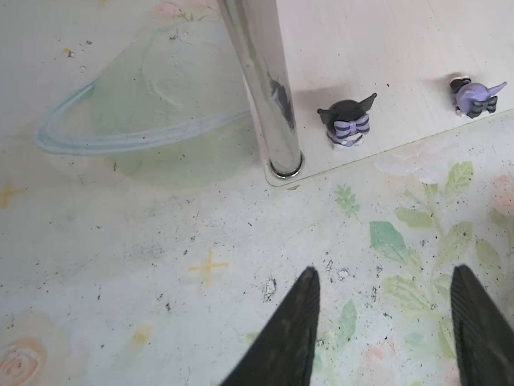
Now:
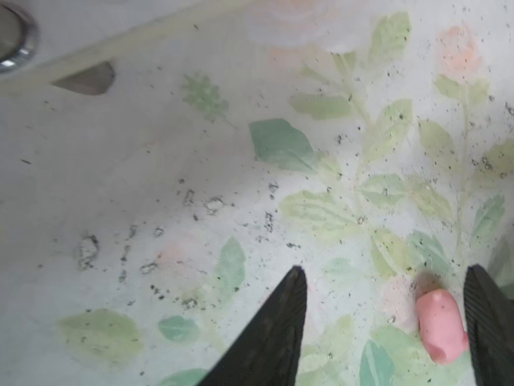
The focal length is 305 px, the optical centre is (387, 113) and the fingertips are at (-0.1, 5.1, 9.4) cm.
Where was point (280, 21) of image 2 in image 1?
[394, 158]
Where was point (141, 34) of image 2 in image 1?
[344, 167]
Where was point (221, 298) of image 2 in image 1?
[338, 343]
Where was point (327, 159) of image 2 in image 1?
[414, 255]
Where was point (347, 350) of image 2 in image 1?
out of view
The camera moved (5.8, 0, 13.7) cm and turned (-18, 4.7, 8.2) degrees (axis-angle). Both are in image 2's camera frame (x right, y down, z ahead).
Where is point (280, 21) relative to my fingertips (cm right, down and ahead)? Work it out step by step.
In image 1: (394, 158)
Lens distortion: small
Without the rotation = (394, 158) rotated by (18, -4.7, -8.2) degrees = (368, 62)
Shift in x = 368 - 280 = 88 px
Pixels from centre = 368 - 387 = -19 px
Depth = (focal length * move right - pixels from centre * move ahead) / shift = (305 * 5.8 - (-19) * 13.7) / 88 = (1769 - (-260.3)) / 88 = 2029.3 / 88 = 23.1 cm
Right of the camera ~ -8.1 cm
Down from the camera ~ -6.5 cm
From the fingertips = (right, down, depth) - fingertips = (-8.1, -6.5, 23.1) - (-0.1, 5.1, 9.4) = (-8.0, -11.6, 13.7) cm
Would closing now pinch that exact spot? no
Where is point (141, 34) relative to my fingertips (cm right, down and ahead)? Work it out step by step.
In image 1: (344, 167)
Lens distortion: small
Without the rotation = (344, 167) rotated by (18, -4.7, -8.2) degrees = (320, 78)
Shift in x = 320 - 141 = 179 px
Pixels from centre = 320 - 387 = -67 px
Depth = (focal length * move right - pixels from centre * move ahead) / shift = (305 * 5.8 - (-67) * 13.7) / 179 = (1769 - (-917.9)) / 179 = 2686.9 / 179 = 15.0 cm
Right of the camera ~ -12.1 cm
Down from the camera ~ -3.6 cm
From the fingertips = (right, down, depth) - fingertips = (-12.1, -3.6, 15.0) - (-0.1, 5.1, 9.4) = (-12.0, -8.7, 5.6) cm
Would closing now pinch that exact spot? no
